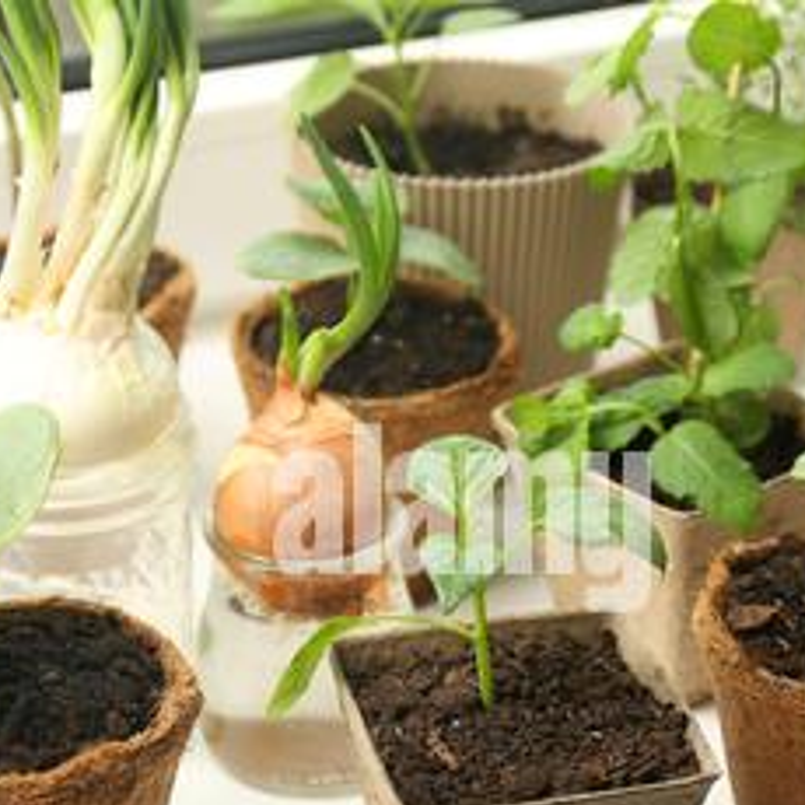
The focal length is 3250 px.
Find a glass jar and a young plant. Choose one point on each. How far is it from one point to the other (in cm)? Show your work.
Glass jar: at (264, 652), depth: about 81.3 cm
Young plant: at (474, 551), depth: about 70.4 cm
Gap across the image: about 5.8 cm
Depth gap = 81.3 - 70.4 = 10.9 cm
Straight-line distance = sqrt(gap across the image^2 + depth gap^2) = sqrt(5.8^2 + 10.9^2) = 12.3 cm
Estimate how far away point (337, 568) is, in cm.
79.2
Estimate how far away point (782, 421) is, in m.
0.854
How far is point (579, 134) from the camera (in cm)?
98.3
